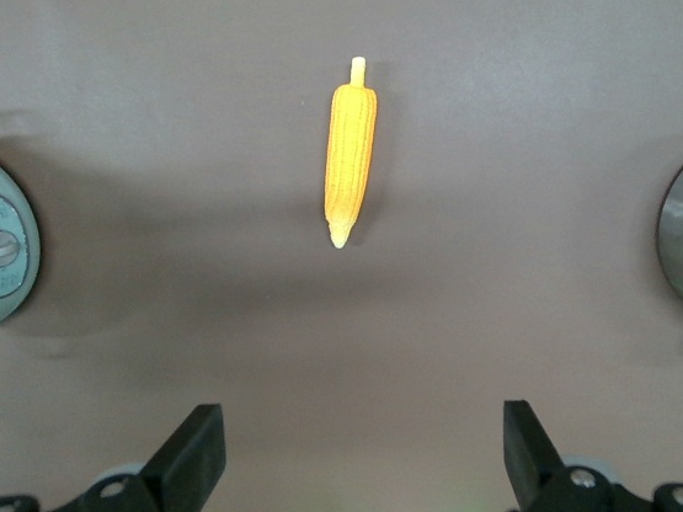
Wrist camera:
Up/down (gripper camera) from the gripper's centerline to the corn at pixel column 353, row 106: up
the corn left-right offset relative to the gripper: left 3.1 cm
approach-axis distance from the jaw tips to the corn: 36.1 cm
